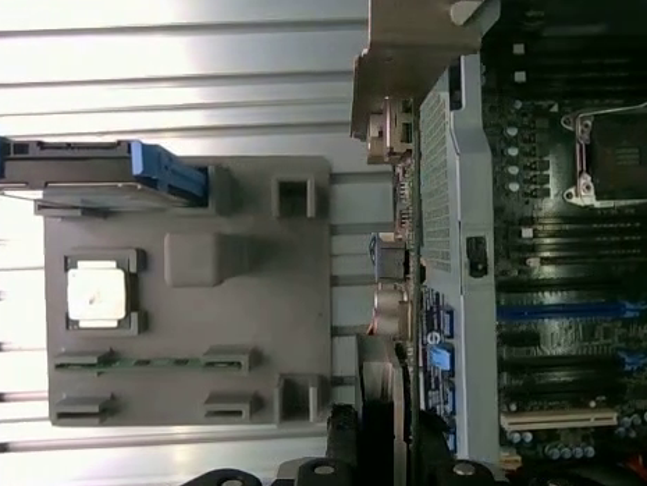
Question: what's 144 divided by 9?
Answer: 144 divided by 9 is 16.

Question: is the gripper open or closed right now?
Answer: It looks closed, or nearly so, with the fingers clamped around the edge of a circuit board.

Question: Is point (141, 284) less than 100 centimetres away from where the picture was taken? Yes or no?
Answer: yes

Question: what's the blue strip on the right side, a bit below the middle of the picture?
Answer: It's a blue expansion slot on the motherboard.

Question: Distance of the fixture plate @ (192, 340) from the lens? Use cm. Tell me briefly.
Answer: The range from the camera to the fixture plate @ (192, 340) is 42.8 centimetres.

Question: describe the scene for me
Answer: A gripper at the bottom is at a circuit board seen edge-on, with a metal bracket at its top end. To the left is a grey fixture holding computer parts on a ribbed metal surface, and to the right is a dark motherboard with slots and a CPU socket.

